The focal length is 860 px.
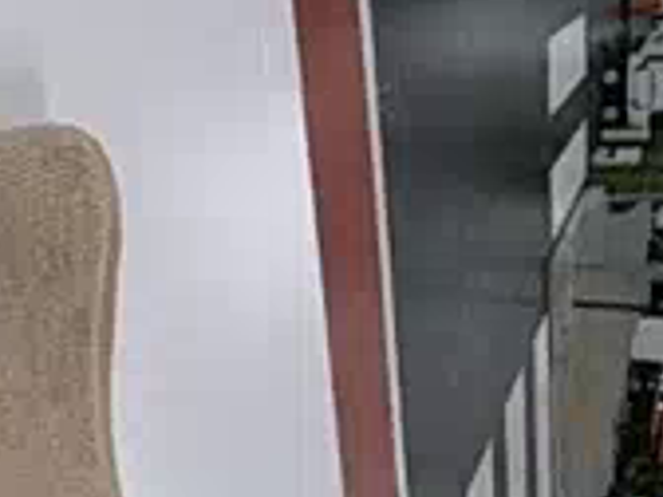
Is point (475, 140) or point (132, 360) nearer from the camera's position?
point (132, 360)

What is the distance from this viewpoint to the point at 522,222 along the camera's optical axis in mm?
5693

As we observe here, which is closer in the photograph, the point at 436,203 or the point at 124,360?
the point at 124,360

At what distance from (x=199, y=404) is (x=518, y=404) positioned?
5517 millimetres

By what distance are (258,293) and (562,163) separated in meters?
6.884

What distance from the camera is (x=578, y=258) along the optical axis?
24.700 feet

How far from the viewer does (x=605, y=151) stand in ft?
30.115

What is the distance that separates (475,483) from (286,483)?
439.8 centimetres

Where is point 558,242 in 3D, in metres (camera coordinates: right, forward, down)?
(1.646, 6.888, -0.045)

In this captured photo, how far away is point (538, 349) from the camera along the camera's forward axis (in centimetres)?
625.4

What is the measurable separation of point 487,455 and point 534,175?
2017mm

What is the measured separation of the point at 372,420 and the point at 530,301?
3.010 metres

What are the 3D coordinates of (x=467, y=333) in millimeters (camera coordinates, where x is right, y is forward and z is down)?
(641, 4451, 420)

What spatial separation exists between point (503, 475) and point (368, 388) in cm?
243.5

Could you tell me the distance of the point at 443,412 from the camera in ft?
13.577

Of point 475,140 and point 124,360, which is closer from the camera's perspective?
point 124,360

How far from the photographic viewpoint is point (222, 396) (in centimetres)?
42.3

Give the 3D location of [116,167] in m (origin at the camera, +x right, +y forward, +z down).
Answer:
(-0.087, 0.335, -0.033)

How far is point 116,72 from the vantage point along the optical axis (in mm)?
332

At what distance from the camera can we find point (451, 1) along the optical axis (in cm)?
403.9

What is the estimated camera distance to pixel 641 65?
9.216m
